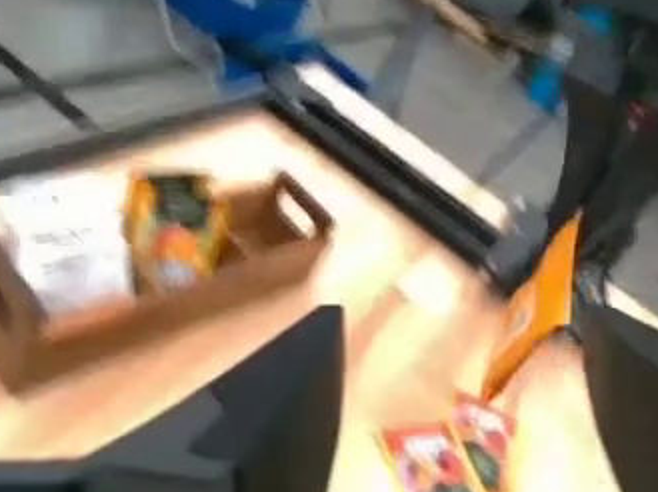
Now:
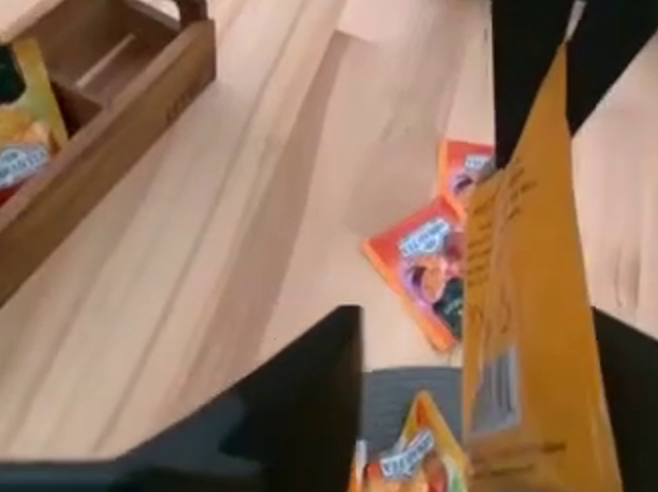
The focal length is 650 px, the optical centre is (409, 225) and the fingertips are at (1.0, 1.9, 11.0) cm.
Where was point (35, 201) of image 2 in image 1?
[176, 297]
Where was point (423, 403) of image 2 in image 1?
out of view
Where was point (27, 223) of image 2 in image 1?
[164, 308]
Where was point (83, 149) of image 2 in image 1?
[218, 280]
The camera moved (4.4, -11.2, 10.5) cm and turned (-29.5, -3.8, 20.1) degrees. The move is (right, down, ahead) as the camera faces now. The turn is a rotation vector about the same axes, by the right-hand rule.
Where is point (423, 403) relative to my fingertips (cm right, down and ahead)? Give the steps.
Same point in image 1: out of view, so can't triangulate
Depth by eye ≈ 32.2 cm
Right of the camera = (x − centre x) × depth / focal length = (423 − 409) × 32.2 / 650 = 0.7 cm
Down from the camera = (y − centre y) × depth / focal length = (403 − 225) × 32.2 / 650 = 8.8 cm
From the fingertips = (right, down, depth) − fingertips = (0.7, 8.8, 32.2) − (1.0, 1.9, 11.0) = (-0.3, 6.9, 21.2) cm
If I closed now, would that point be between the fingertips? no
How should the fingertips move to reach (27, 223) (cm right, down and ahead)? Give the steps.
Same point in image 1: (164, 308)
Lens distortion: small
Corrected for the turn = (164, 308) rotated by (29.5, 3.8, -20.1) degrees = (188, 46)
Parallax in y = 46 − 223 = -177 px
Pixels from centre = 46 − 225 = -179 px
Depth = (focal length × move down − pixels from centre × move ahead) / parallax = (650 × (-11.2) − (-179) × 10.5) / (-177) = (-7280 − (-1879.5)) / (-177) = -5400.5 / (-177) = 30.5 cm
Right of the camera ≈ -18.1 cm
Down from the camera ≈ -0.1 cm
From the fingertips = (right, down, depth) − fingertips = (-18.1, -0.1, 30.5) − (1.0, 1.9, 11.0) = (-19.1, -2.0, 19.5) cm
If I closed now, would that point be between the fingertips? no
